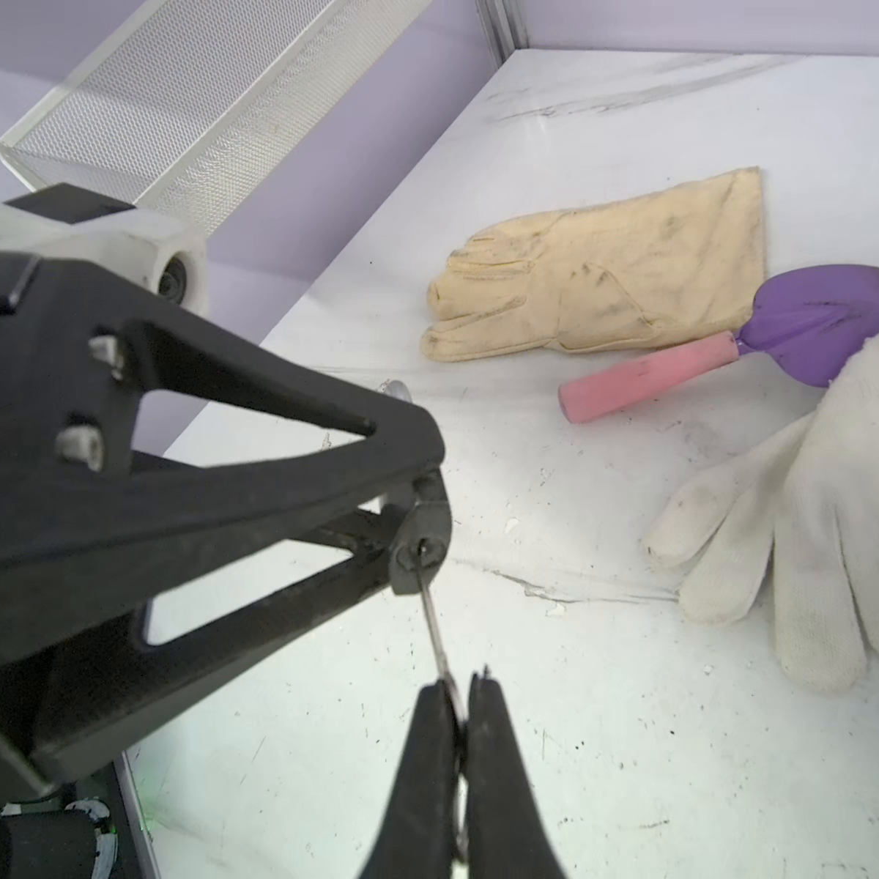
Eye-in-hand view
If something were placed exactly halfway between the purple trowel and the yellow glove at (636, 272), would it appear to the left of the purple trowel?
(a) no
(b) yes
b

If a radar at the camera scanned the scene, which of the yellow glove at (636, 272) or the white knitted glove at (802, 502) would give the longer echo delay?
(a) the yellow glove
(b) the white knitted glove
a

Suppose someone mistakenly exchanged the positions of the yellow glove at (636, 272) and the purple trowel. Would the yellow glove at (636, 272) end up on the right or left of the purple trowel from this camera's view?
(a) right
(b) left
a

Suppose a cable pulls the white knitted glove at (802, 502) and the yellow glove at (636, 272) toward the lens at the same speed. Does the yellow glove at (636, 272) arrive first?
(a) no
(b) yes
a

